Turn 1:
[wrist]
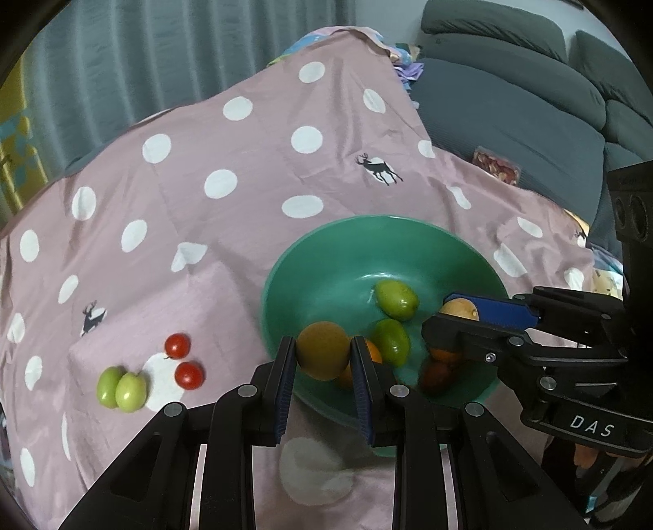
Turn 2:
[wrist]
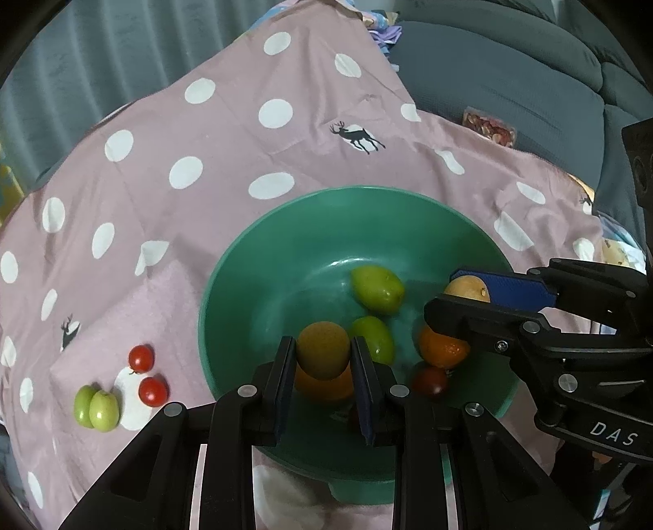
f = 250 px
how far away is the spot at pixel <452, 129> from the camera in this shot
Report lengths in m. 0.427
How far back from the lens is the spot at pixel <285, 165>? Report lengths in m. 0.373
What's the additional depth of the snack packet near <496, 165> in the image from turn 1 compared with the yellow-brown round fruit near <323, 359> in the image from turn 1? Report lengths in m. 0.327
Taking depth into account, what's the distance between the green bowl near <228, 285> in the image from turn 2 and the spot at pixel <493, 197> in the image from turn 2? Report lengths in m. 0.385
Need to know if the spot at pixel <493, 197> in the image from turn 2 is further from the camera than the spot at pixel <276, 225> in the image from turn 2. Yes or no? Yes
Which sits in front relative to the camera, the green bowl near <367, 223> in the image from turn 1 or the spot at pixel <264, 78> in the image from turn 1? green bowl near <367, 223> in the image from turn 1
